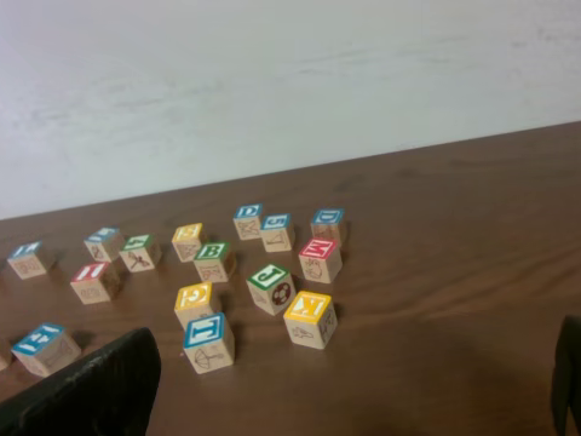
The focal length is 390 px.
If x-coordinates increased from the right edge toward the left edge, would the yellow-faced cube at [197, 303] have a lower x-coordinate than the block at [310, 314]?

no

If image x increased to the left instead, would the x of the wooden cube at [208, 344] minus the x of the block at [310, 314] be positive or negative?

positive

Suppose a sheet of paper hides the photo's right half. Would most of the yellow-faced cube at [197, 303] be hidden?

no

